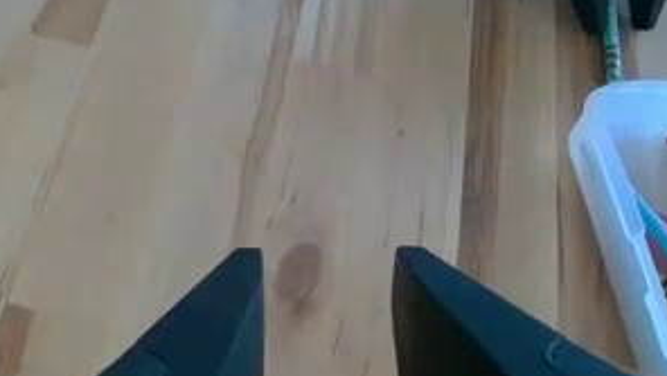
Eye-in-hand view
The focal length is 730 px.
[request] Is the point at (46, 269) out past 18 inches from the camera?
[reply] no
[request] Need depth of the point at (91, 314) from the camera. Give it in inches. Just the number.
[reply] 11.0
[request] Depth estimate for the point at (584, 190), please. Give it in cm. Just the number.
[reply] 33.8
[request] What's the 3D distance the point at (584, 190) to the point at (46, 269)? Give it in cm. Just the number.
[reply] 23.4
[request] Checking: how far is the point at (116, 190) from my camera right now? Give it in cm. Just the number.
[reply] 30.3
